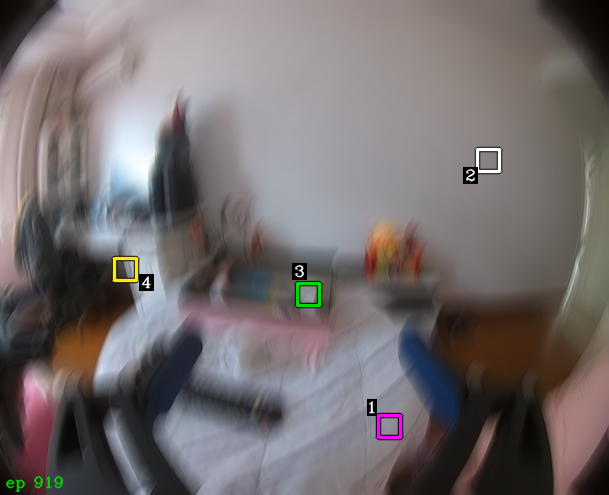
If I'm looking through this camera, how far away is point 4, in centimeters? Approx. 180.3 cm.
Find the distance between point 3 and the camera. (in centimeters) Approx. 44.3 cm.
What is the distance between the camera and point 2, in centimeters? Approx. 116.9 cm.
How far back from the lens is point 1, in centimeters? Approx. 20.9 cm.
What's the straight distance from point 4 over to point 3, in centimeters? Approx. 217.0 cm.
